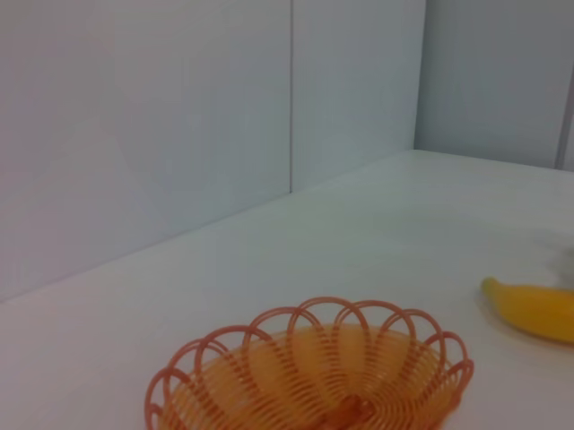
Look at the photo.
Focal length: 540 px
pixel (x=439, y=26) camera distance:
35.2in
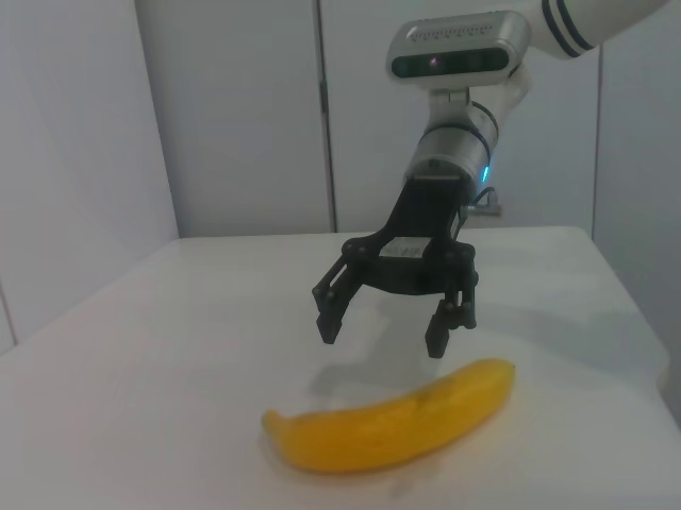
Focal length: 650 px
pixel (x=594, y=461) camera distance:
15.3in
